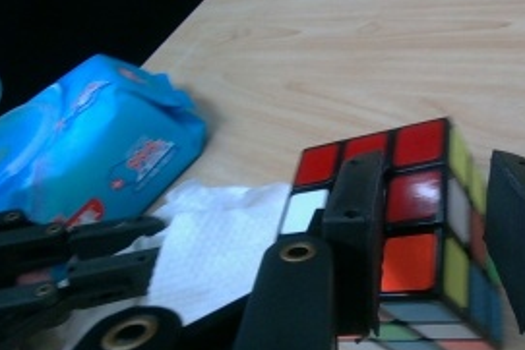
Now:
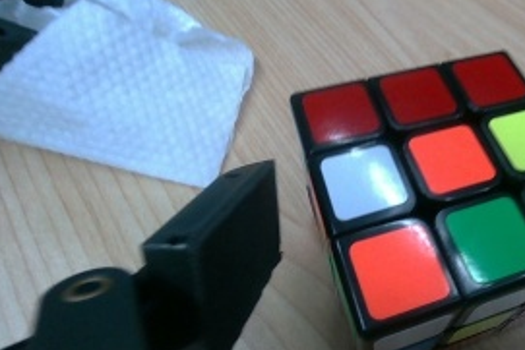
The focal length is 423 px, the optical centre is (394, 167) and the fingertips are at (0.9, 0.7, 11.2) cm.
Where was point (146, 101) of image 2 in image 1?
[238, 254]
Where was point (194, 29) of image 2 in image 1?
[247, 193]
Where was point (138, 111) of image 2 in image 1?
[236, 263]
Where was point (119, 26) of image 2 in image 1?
[201, 217]
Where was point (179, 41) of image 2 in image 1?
[242, 206]
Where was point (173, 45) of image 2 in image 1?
[239, 210]
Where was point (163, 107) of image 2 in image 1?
[250, 252]
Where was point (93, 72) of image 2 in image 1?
[199, 254]
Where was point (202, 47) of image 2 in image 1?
[259, 201]
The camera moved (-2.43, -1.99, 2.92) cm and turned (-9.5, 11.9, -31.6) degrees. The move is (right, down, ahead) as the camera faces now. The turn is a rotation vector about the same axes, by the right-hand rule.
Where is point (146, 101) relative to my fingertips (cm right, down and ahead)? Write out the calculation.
In image 1: (238, 254)
Lens distortion: small
With the camera's turn undone = (238, 254) rotated by (9.5, -11.9, 31.6) degrees = (127, 62)
Shift in y = 62 - 101 = -39 px
Pixels from centre = 62 - 167 = -105 px
Depth = (focal length × move down - pixels from centre × move ahead) / shift = (423 × (-1.99) - (-105) × 2.92) / (-39) = (-841.77 - (-306.6)) / (-39) = -535.17 / (-39) = 13.7 cm
Right of the camera = (x - centre x) × depth / focal length = (146 - 394) × 13.7 / 423 = -8.0 cm
Down from the camera = (y - centre y) × depth / focal length = (101 - 167) × 13.7 / 423 = -2.1 cm
From the fingertips = (right, down, depth) - fingertips = (-8.0, -2.1, 13.7) - (0.9, 0.7, 11.2) = (-8.9, -2.8, 2.5) cm
If I closed now, would that point be between the fingertips? no
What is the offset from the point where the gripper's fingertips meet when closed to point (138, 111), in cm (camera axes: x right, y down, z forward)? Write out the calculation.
In image 1: (236, 263)
Lens distortion: small
With the camera's turn undone = (236, 263) rotated by (9.5, -11.9, 31.6) degrees = (120, 69)
Shift in y = 69 - 111 = -42 px
Pixels from centre = 69 - 167 = -98 px
Depth = (focal length × move down - pixels from centre × move ahead) / shift = (423 × (-1.99) - (-98) × 2.92) / (-42) = (-841.77 - (-286.16)) / (-42) = -555.61 / (-42) = 13.2 cm
Right of the camera = (x - centre x) × depth / focal length = (138 - 394) × 13.2 / 423 = -8.0 cm
Down from the camera = (y - centre y) × depth / focal length = (111 - 167) × 13.2 / 423 = -1.7 cm
From the fingertips = (right, down, depth) - fingertips = (-8.0, -1.7, 13.2) - (0.9, 0.7, 11.2) = (-8.9, -2.4, 2.0) cm
If I closed now, would that point be between the fingertips? no
